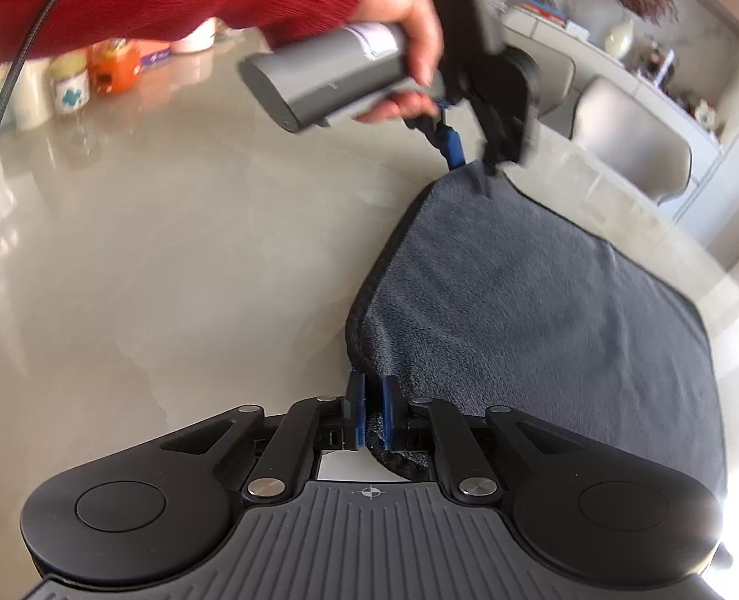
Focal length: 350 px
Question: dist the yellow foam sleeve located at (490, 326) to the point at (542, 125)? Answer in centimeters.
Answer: I can't tell, because I don't see any yellow foam sleeve.

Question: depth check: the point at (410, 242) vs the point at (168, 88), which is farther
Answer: The point at (168, 88)

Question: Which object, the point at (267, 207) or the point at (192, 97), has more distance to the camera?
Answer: The point at (192, 97)

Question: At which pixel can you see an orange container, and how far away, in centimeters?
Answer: (111, 67), 27.8 centimeters

